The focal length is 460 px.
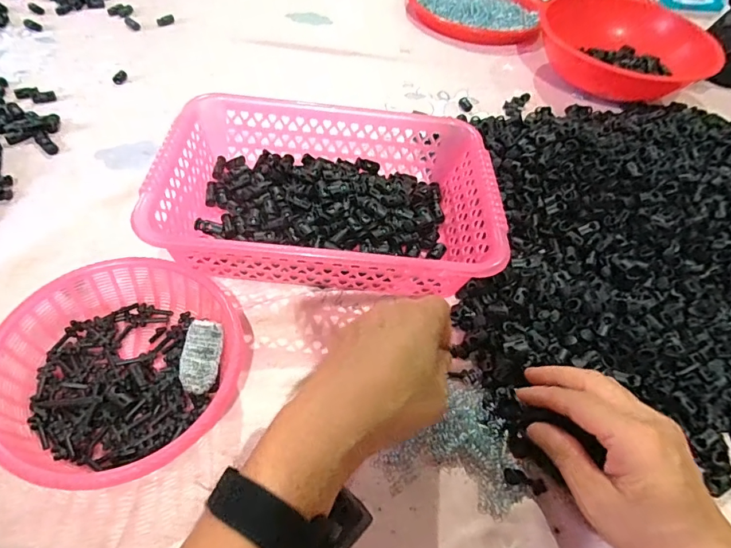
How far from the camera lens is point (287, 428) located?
8.75 inches

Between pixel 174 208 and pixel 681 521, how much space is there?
41.7cm

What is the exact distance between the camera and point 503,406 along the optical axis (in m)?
0.368

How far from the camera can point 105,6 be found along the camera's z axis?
0.717m

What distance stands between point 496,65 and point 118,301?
2.192 ft

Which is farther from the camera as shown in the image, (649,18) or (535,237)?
(649,18)

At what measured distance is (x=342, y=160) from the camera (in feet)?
1.672

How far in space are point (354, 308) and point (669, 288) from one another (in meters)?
0.300

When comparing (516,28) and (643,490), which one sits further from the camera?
(516,28)

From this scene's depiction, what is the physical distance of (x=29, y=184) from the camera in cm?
45.2

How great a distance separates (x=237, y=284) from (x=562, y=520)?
0.312 metres

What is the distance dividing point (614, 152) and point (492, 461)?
35.0cm

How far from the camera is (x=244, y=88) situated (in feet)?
2.040

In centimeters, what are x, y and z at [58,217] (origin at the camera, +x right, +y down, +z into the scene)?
(-30.4, -5.6, 42.7)

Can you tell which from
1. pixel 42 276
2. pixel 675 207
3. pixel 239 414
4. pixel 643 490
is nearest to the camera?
pixel 643 490

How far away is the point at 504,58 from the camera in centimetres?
76.5

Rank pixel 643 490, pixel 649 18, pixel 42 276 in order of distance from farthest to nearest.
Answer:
1. pixel 649 18
2. pixel 42 276
3. pixel 643 490

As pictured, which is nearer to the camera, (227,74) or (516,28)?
(227,74)

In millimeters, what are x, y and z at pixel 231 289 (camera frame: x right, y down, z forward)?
(-123, 14, 406)

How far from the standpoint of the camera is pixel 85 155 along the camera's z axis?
1.618ft

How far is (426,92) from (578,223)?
1.023 feet

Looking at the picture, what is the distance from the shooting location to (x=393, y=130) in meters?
0.496

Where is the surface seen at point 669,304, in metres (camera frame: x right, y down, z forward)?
(0.275, 0.028, 0.441)
